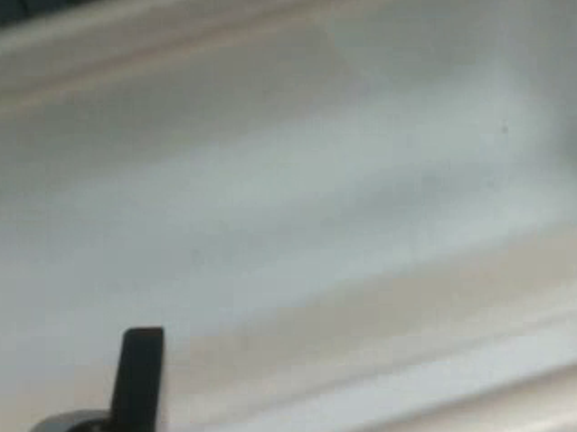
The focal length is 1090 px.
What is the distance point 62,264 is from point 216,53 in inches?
4.92

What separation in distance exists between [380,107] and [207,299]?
5.02 inches

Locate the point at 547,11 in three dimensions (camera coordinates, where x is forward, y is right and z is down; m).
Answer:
(0.552, 0.128, -0.102)

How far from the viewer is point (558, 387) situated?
0.36m

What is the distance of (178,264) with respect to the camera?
503 millimetres

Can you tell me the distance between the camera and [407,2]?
55.7cm

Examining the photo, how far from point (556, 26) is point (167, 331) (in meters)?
0.24

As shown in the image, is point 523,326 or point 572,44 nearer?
point 523,326

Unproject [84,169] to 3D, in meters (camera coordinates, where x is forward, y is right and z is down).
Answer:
(0.525, -0.099, -0.023)

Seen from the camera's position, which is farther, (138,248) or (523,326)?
(138,248)

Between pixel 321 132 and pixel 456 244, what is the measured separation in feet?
0.28

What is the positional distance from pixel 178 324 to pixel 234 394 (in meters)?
0.17

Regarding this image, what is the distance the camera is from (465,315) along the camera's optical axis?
12.82 inches

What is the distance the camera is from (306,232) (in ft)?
1.67

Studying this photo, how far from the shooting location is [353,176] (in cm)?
51.8

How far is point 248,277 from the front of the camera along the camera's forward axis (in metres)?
0.50

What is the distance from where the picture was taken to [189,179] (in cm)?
52.1

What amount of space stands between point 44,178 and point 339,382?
253mm

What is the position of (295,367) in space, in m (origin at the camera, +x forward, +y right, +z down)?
(0.323, 0.002, 0.044)

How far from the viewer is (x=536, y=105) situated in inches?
20.87

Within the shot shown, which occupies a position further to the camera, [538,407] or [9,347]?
[9,347]
